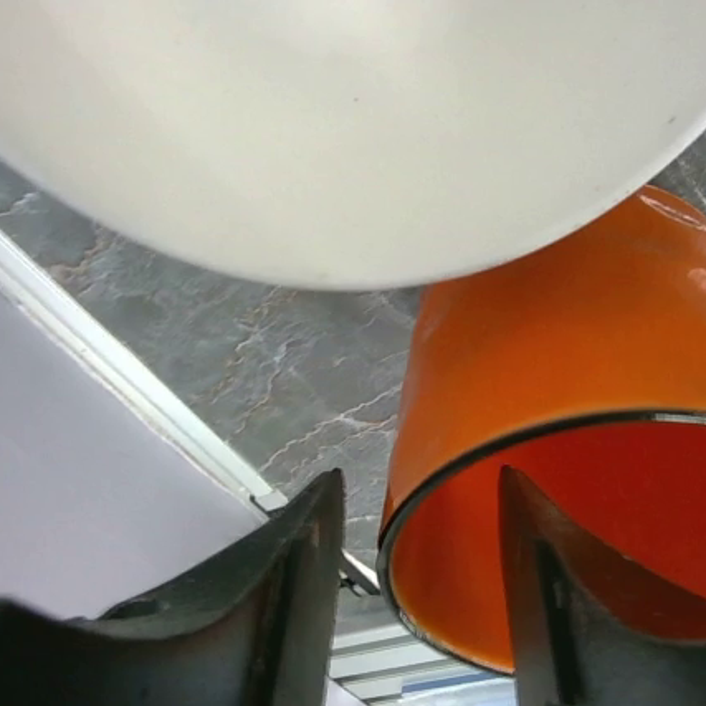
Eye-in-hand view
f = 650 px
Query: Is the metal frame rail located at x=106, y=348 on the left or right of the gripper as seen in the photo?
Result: Left for the metal frame rail located at x=106, y=348.
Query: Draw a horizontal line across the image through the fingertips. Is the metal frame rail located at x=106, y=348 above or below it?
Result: The metal frame rail located at x=106, y=348 appears above the fingertips in the image.
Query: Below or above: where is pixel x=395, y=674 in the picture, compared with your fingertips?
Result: In the picture, pixel x=395, y=674 is below the fingertips.
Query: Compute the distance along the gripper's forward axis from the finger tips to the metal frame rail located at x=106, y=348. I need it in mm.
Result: Close to 63mm.
